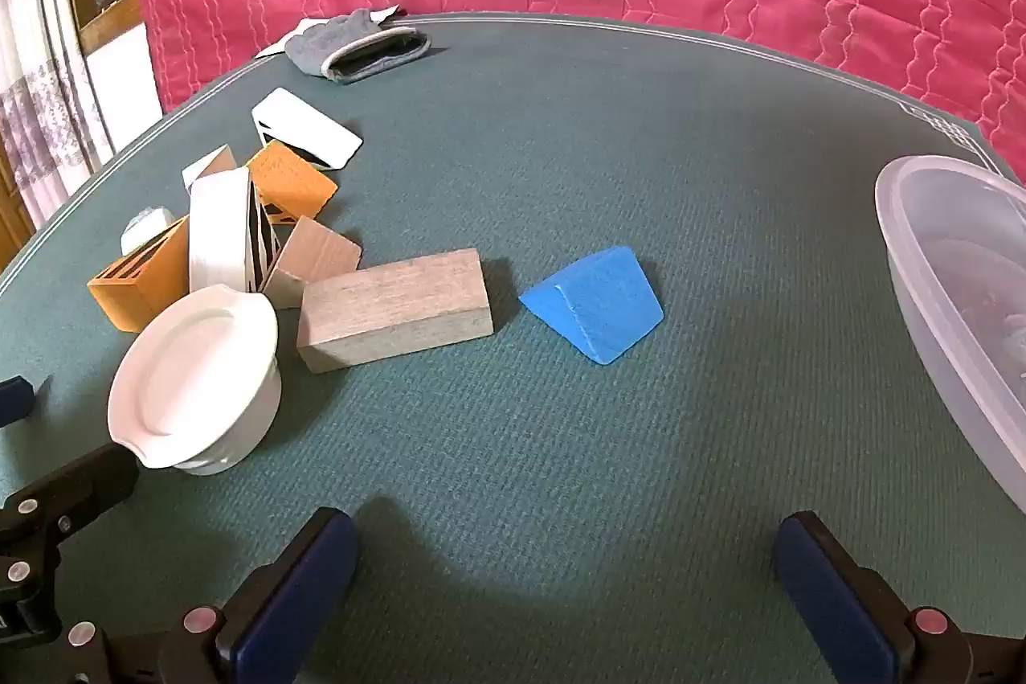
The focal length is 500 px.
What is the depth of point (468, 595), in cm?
10.3
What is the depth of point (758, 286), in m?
0.167
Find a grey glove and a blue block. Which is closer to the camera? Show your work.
Grey glove: pixel (351, 47), depth ≈ 27.2 cm
Blue block: pixel (601, 305), depth ≈ 14.2 cm
Depths: 14.2 < 27.2
Closer: blue block
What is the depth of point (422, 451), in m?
0.126
